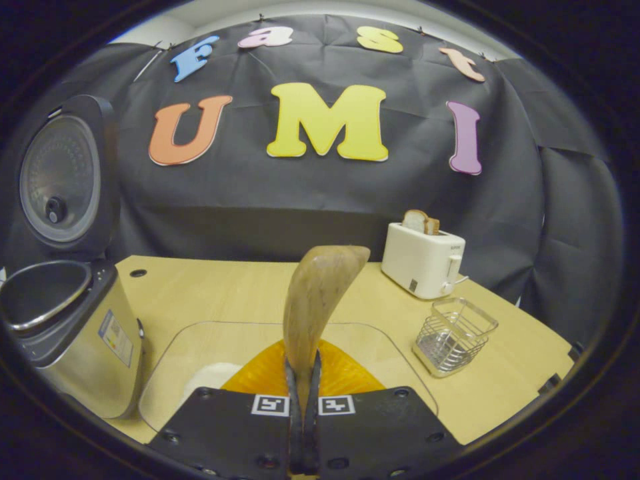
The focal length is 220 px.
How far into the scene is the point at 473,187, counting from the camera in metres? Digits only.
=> 0.602
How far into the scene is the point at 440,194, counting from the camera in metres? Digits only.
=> 0.615
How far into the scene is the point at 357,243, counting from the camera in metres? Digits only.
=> 0.667
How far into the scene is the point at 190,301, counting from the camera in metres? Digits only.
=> 0.391
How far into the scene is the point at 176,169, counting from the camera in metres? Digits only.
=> 0.567
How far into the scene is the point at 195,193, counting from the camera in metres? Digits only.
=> 0.590
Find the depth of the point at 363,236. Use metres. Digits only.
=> 0.660
